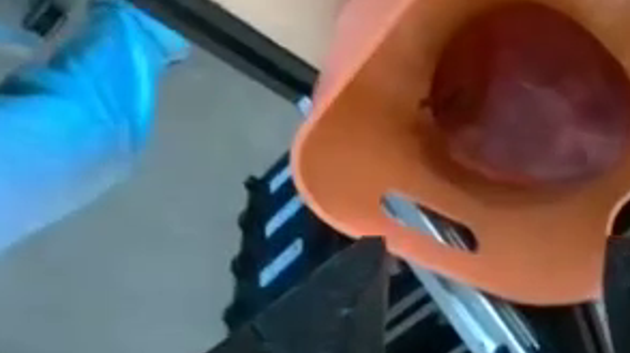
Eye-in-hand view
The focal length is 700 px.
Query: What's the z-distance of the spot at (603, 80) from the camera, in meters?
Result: Estimated at 0.245 m.
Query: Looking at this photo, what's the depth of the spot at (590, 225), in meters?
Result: Roughly 0.270 m.
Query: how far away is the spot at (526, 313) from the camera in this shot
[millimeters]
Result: I'd say 276 mm.
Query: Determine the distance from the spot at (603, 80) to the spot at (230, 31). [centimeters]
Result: I get 14.7 cm.
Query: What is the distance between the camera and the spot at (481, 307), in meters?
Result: The spot at (481, 307) sits about 0.267 m away.
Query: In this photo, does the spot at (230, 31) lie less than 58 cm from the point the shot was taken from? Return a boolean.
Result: true
